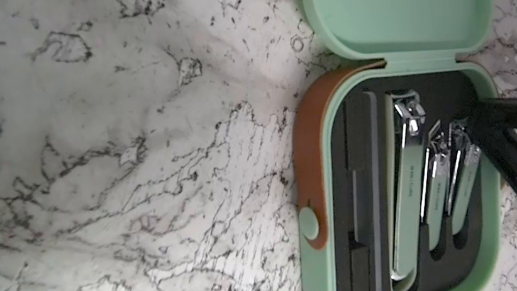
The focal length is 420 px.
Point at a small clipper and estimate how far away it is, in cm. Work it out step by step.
Position in the image: (405, 163)
Edge pixels: (405, 93), (408, 288)
Size in the image = sqrt((408 - 405)**2 + (288 - 93)**2) = 195 px
Real size ~ 8.0 cm
Depth = focal length * real size / size in the image = 420 * 8.0 / 195 = 17.2 cm
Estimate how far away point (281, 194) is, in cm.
16.5
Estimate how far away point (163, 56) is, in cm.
14.0
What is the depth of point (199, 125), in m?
0.148
